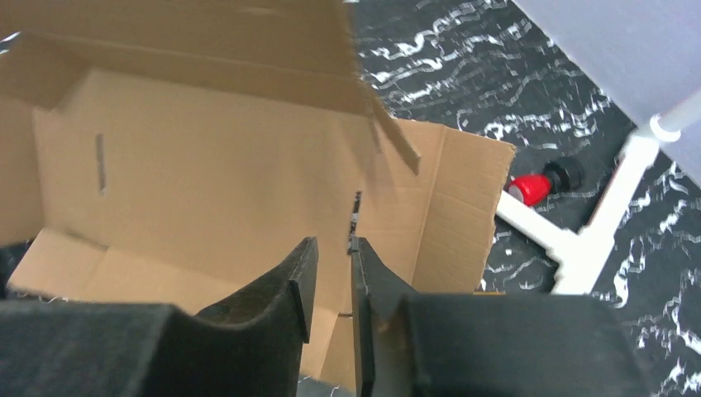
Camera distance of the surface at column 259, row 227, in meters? About 0.315 meters.
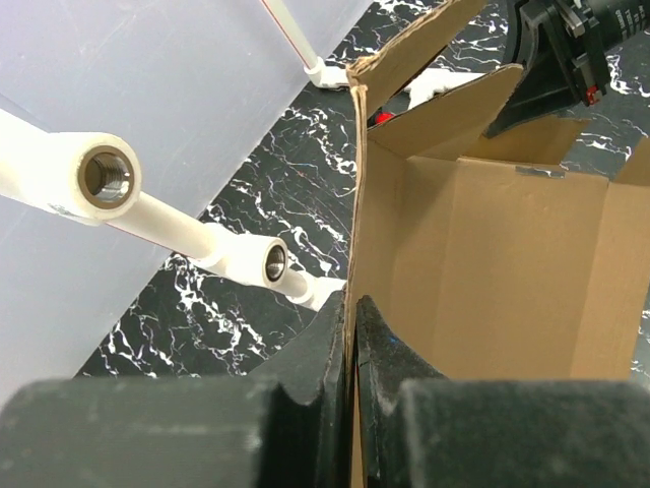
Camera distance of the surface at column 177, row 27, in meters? About 0.591 meters.
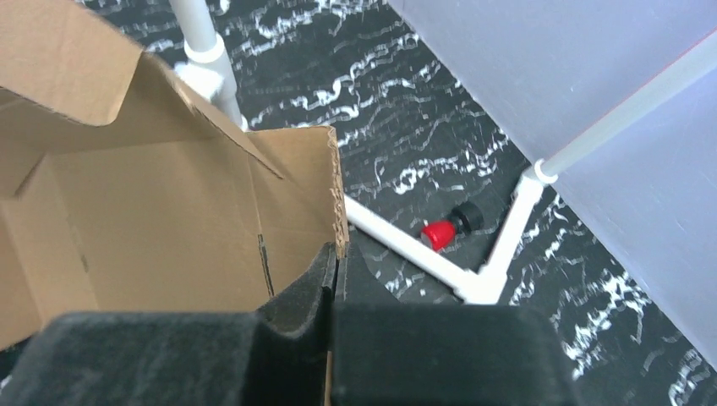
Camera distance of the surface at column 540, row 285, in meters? About 0.480 meters.
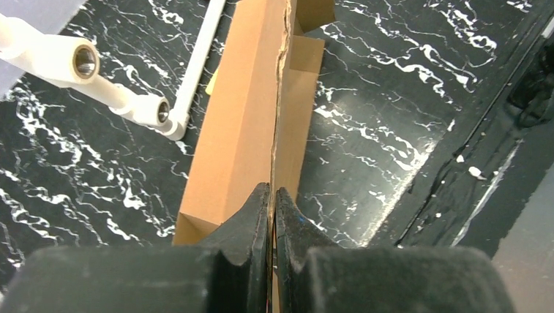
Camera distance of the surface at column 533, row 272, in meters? About 0.460 meters.
